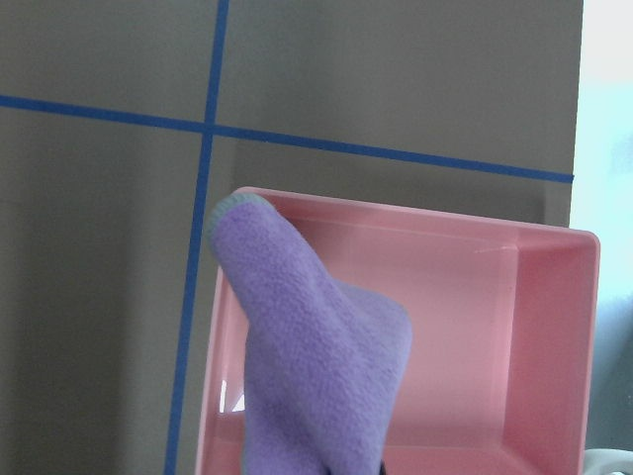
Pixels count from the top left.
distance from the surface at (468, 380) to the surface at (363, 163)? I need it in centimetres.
25.3 cm
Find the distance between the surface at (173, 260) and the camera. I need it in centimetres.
43.3 cm
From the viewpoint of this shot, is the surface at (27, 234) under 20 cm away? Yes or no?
No
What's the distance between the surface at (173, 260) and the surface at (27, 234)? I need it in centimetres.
12.8 cm
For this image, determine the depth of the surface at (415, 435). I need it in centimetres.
46.8 cm
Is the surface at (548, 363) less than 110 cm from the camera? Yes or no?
Yes
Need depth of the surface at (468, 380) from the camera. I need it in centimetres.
48.2 cm
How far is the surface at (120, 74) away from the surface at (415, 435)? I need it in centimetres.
45.8 cm
